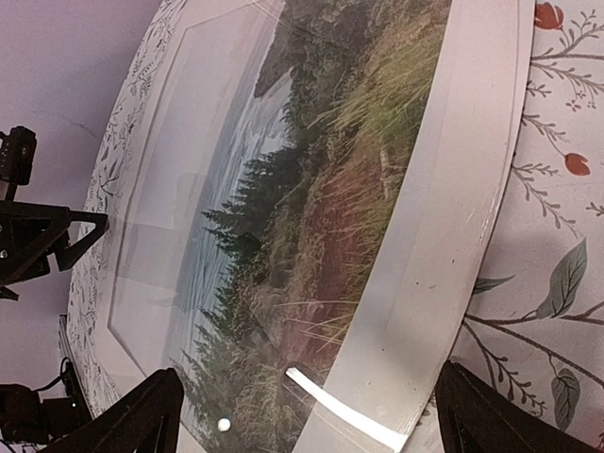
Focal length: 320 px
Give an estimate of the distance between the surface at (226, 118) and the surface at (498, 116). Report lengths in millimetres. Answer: distance from the surface at (226, 118) to the surface at (498, 116) is roughly 159 mm
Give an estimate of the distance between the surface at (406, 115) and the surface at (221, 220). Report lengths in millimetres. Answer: distance from the surface at (406, 115) to the surface at (221, 220) is roughly 116 mm
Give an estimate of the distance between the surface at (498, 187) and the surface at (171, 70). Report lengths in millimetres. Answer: distance from the surface at (498, 187) to the surface at (171, 70) is roughly 306 mm
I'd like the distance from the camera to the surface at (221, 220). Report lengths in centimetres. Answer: From where the picture was taken, the surface at (221, 220) is about 18.2 cm away.
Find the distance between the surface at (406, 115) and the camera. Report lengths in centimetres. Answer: The estimated depth of the surface at (406, 115) from the camera is 11.9 cm.
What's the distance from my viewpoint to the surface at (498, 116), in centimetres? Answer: The surface at (498, 116) appears at a camera distance of 9.5 cm.
